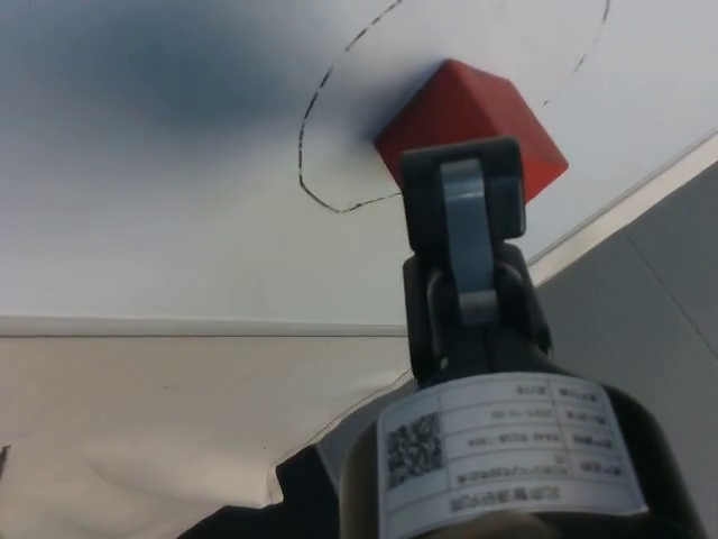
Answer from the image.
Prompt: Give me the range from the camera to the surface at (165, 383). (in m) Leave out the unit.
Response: 0.471

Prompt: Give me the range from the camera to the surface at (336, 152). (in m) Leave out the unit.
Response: 0.312

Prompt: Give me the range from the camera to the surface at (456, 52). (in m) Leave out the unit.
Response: 0.286

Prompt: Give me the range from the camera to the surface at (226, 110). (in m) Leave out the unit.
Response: 0.257

